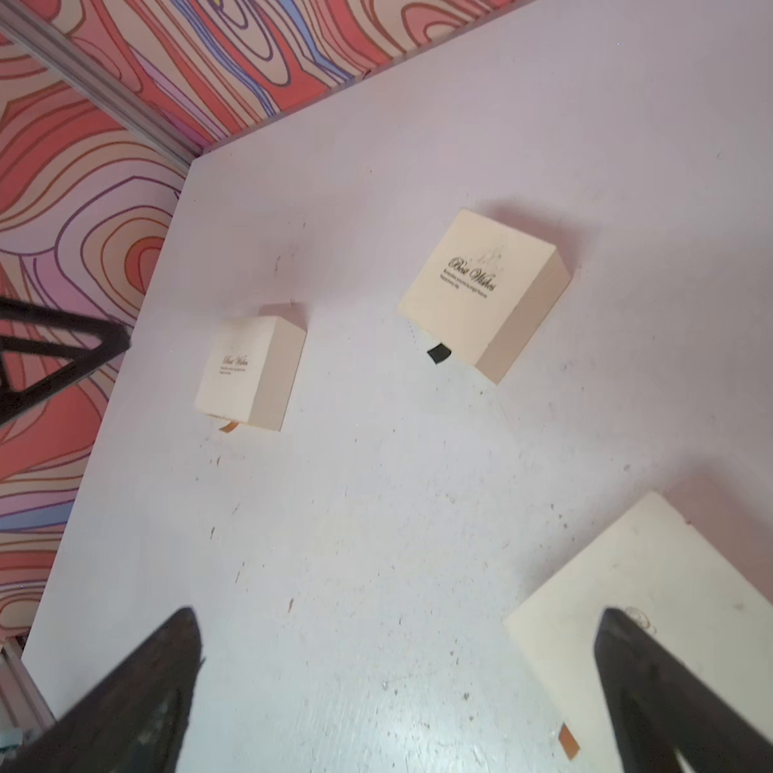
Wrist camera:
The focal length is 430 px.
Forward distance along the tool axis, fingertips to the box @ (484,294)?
approx. 20.2 centimetres
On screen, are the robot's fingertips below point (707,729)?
no
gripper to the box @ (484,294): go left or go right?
right
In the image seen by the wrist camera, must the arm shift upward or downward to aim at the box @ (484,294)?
up
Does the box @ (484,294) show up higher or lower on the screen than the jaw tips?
higher
